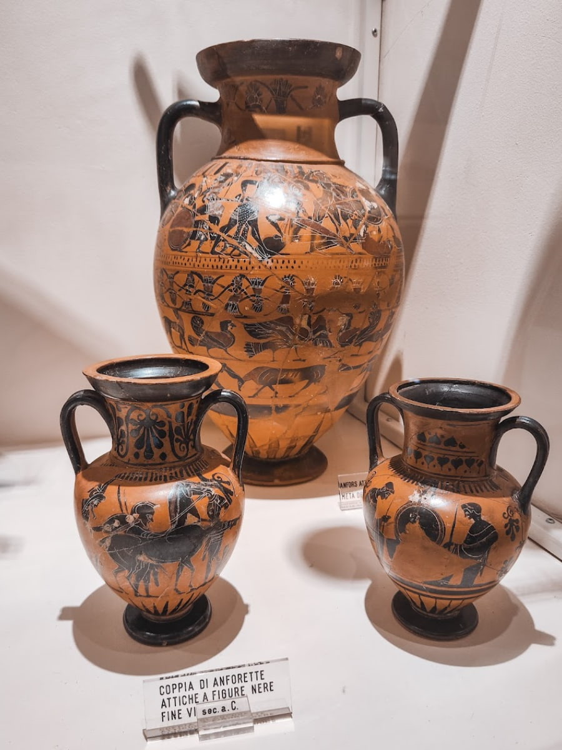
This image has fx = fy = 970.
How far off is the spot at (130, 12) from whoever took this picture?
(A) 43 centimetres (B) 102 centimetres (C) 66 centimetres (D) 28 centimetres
B
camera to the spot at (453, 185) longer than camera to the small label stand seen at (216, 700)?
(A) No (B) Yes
B
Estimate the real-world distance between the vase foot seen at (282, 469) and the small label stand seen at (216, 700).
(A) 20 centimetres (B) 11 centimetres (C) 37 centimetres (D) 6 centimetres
C
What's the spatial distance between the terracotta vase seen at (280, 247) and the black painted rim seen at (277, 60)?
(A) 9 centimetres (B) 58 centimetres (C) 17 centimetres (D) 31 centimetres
C
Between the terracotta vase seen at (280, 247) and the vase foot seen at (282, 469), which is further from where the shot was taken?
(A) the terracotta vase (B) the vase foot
B
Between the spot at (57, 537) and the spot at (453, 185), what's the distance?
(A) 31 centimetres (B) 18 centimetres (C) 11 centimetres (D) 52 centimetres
D
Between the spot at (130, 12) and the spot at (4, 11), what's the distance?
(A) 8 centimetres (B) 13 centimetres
B
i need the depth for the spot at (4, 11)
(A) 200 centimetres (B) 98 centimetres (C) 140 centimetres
B
